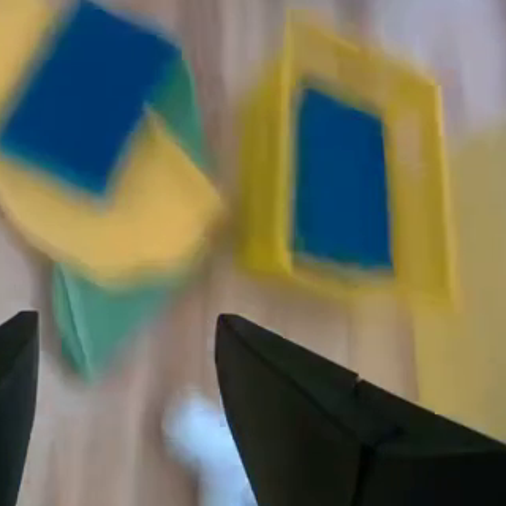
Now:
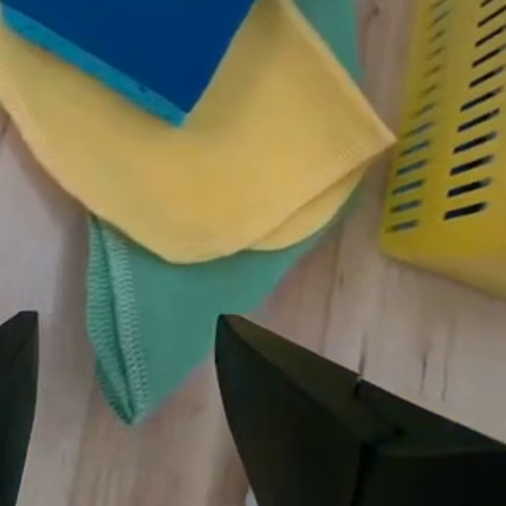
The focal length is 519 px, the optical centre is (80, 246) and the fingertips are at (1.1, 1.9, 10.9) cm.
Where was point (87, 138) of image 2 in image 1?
[45, 213]
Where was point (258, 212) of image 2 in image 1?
[153, 247]
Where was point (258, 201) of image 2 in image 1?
[152, 241]
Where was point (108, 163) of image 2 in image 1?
[59, 227]
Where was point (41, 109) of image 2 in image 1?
[17, 198]
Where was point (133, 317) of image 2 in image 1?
[83, 317]
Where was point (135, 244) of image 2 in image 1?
[79, 275]
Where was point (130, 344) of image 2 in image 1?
[82, 331]
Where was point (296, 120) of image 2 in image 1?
[171, 193]
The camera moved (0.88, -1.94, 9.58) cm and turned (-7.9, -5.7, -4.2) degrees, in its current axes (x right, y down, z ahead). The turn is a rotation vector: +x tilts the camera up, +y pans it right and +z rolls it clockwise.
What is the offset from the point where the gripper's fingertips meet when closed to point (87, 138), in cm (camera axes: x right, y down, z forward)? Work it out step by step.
Match in image 1: (45, 213)
Lens distortion: small, but the parallax is too slight for a reliable depth
Estimated depth ≈ 14.9 cm
Right of the camera = (x - centre x) · depth / focal length = (87 - 80) · 14.9 / 519 = 0.2 cm
Down from the camera = (y - centre y) · depth / focal length = (138 - 246) · 14.9 / 519 = -3.1 cm
Offset = (right, down, depth) - fingertips = (0.2, -3.1, 14.9) - (1.1, 1.9, 10.9) = (-0.9, -5.0, 4.0) cm
Between the fingers? no
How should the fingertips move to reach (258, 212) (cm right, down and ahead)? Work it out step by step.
Match in image 1: (153, 247)
Lens distortion: small
With the camera's turn undone = (153, 247) rotated by (7.9, 5.7, 4.2) degrees = (210, 182)
Disparity in x = 210 - 258 = -48 px
Pixels from centre = 210 - 80 = 130 px
Depth = (focal length · move right - pixels from centre · move ahead) / disparity = (519 · 0.88 - 130 · 9.58) / (-48) = (456.72 - 1245.4) / (-48) = -788.68 / (-48) = 16.4 cm
Right of the camera = (x - centre x) · depth / focal length = (258 - 80) · 16.4 / 519 = 5.6 cm
Down from the camera = (y - centre y) · depth / focal length = (212 - 246) · 16.4 / 519 = -1.1 cm
Offset = (right, down, depth) - fingertips = (5.6, -1.1, 16.4) - (1.1, 1.9, 10.9) = (4.5, -3.0, 5.5) cm
Between the fingers? no
